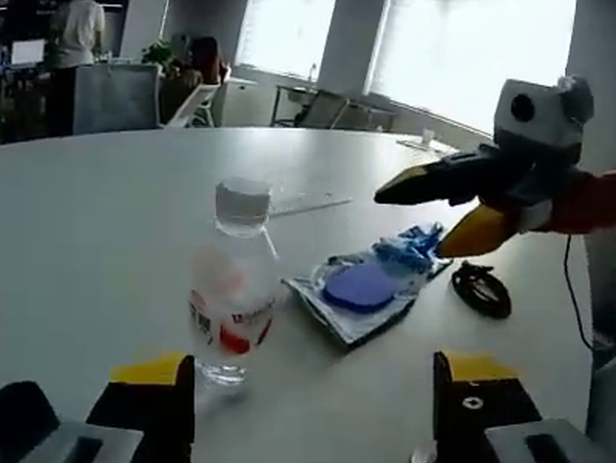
which one closer to camera, the white round table at column 73, row 230 or point column 98, row 136?
a: the white round table at column 73, row 230
b: point column 98, row 136
-> a: the white round table at column 73, row 230
What's the 3D distance the blue packet at column 355, row 292 to the white round table at column 73, row 230?
a: 63.4 cm
b: 39.9 cm
-> b: 39.9 cm
Can you tell me which is farther away, point column 233, row 236 or point column 82, row 260?
a: point column 233, row 236
b: point column 82, row 260
-> b: point column 82, row 260
In this picture, how far from the camera is the blue packet at column 355, row 292?
a: 59.9 cm
b: 39.1 cm
c: 25.5 cm
d: 16.6 cm
-> b: 39.1 cm
Which lies at a shorter distance from the camera: point column 565, row 324 or point column 281, row 150?
a: point column 565, row 324
b: point column 281, row 150
-> a: point column 565, row 324
Measure the straight-line distance from point column 98, row 136 to point column 525, row 355.
a: 107.0 cm
b: 37.9 cm
c: 63.7 cm
-> a: 107.0 cm
